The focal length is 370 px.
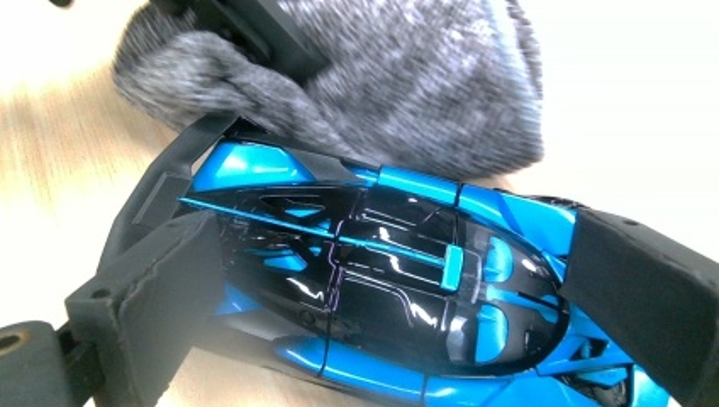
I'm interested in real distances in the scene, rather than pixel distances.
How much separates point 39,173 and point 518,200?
180 millimetres

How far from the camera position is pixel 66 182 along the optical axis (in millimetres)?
146

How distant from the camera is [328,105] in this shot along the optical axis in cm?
12.2

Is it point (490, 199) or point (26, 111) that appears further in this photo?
point (26, 111)

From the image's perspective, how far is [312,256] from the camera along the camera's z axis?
0.099 meters

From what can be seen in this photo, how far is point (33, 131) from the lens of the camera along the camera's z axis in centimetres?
16.0

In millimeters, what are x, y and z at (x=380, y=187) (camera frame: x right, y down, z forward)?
(6, -5, 106)

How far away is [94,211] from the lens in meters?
0.138

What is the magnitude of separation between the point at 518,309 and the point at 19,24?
0.278m

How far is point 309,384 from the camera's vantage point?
0.107m

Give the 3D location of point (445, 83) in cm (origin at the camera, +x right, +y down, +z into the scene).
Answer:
(2.6, -3.7, 11.3)

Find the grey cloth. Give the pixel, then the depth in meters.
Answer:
[407, 83], 0.115 meters

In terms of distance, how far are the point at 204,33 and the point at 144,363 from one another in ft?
0.304

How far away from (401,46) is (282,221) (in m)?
0.063

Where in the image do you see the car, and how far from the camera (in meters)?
[373, 280], 0.095 meters

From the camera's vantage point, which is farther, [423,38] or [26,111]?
[26,111]

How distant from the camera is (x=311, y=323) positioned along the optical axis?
0.095 metres

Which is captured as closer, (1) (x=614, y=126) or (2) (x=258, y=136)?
(2) (x=258, y=136)

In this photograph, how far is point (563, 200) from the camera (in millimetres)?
100
